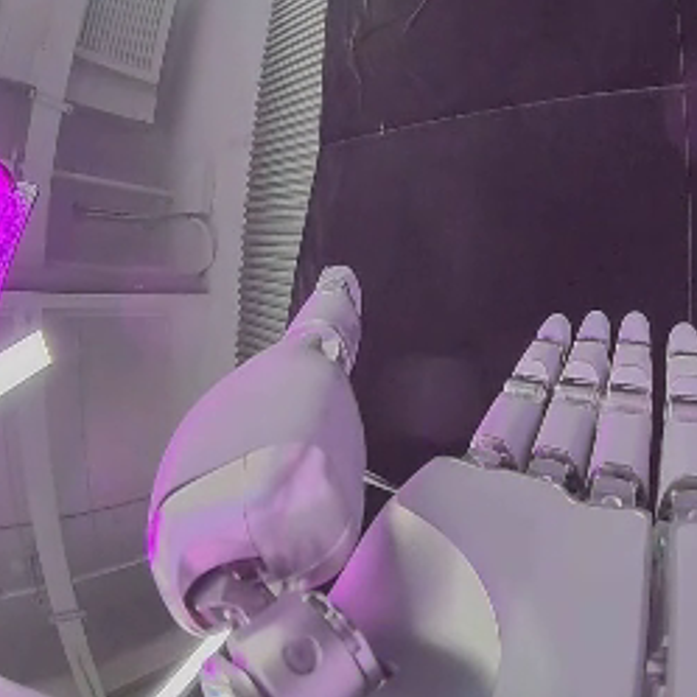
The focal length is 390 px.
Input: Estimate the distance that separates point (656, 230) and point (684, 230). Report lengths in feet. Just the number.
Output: 0.2
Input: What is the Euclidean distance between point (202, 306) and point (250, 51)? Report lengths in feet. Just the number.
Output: 3.0
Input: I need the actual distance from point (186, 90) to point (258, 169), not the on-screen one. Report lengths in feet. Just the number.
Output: 2.5
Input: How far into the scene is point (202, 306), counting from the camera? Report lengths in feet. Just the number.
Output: 5.6
